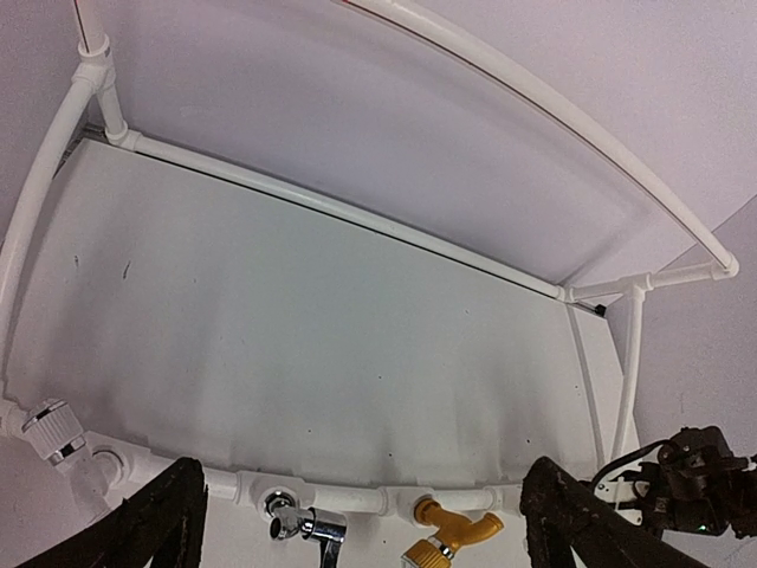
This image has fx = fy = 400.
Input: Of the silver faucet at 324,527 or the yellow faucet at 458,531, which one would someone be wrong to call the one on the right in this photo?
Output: The silver faucet.
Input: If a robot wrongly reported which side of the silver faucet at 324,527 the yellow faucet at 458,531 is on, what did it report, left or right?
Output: Left.
